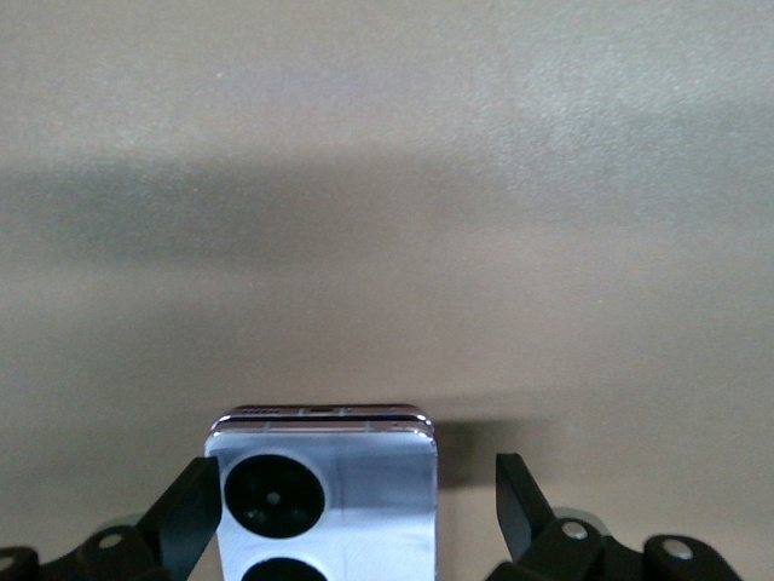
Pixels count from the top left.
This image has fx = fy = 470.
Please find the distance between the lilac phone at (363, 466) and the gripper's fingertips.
Something like 21 mm.
